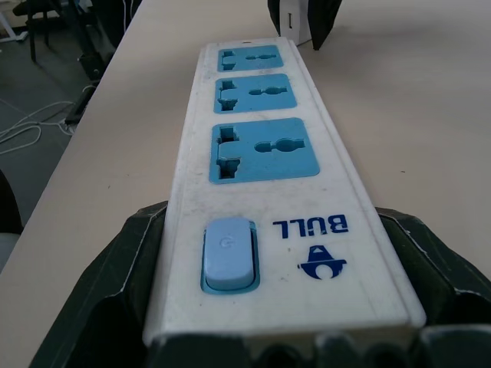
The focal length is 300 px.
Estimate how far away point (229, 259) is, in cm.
6.4
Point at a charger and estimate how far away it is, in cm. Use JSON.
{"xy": [291, 16], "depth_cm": 22.3}
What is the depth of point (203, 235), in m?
0.071
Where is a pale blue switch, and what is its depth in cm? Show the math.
Pixel: (227, 254)
Edges: (225, 219), (229, 289)
Size in the image = sqrt((229 - 225)^2 + (289 - 219)^2) = 70 px
True size ≈ 1.6 cm
Depth = focal length * true size / size in the image = 300 * 1.6 / 70 = 6.9 cm
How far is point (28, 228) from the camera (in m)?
0.133
